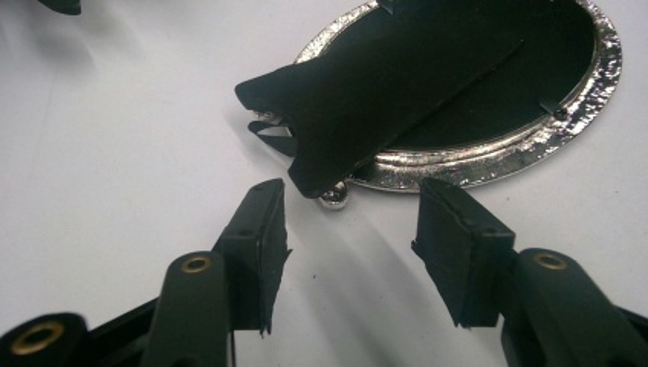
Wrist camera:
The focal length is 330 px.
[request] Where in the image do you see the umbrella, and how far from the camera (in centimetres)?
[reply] no umbrella in this image
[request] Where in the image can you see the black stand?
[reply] (x=382, y=84)
